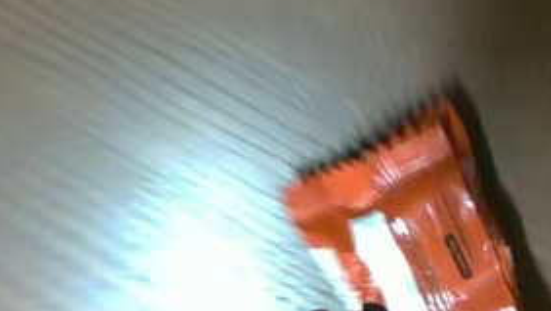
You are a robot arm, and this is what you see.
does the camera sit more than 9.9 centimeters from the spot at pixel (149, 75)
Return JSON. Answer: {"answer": true}
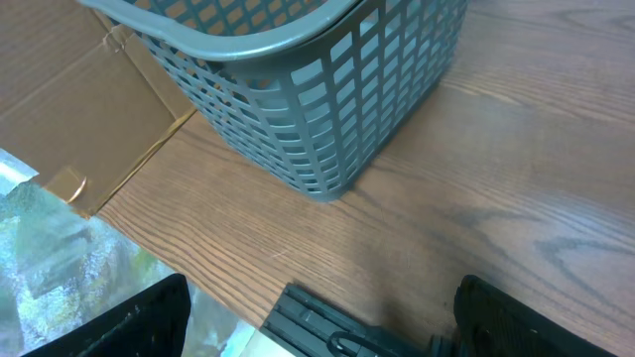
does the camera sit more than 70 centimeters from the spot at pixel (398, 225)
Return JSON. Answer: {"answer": false}
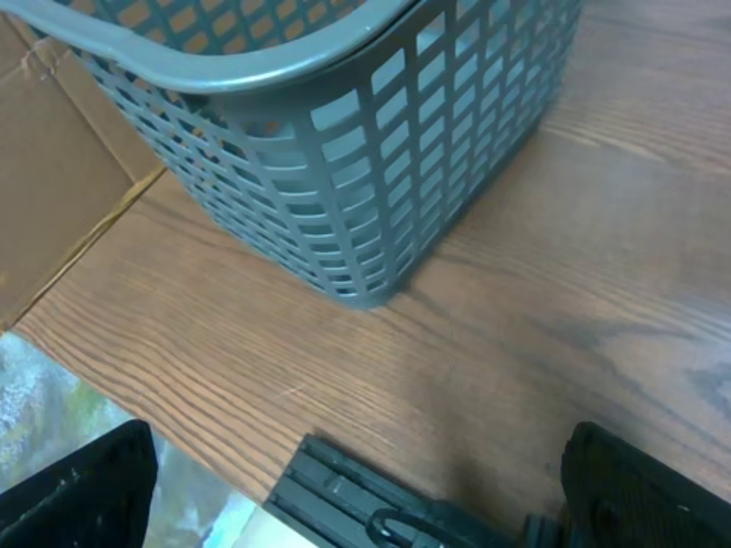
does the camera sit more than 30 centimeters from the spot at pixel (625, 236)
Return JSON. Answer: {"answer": true}
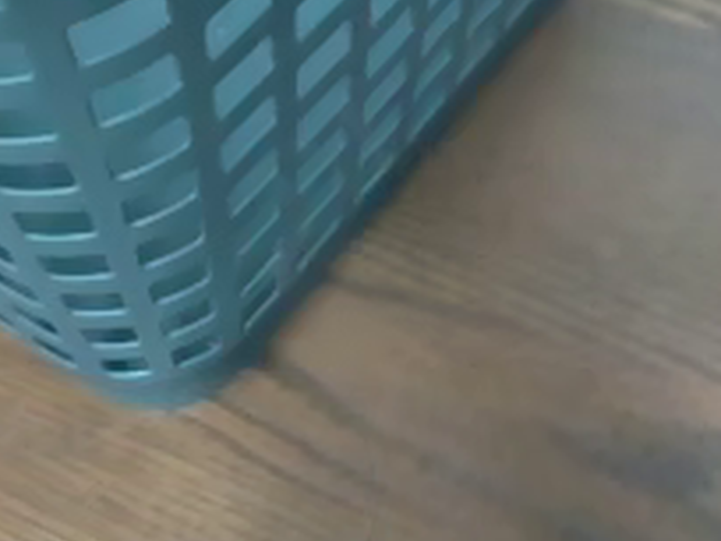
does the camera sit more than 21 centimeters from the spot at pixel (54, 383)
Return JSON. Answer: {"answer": true}
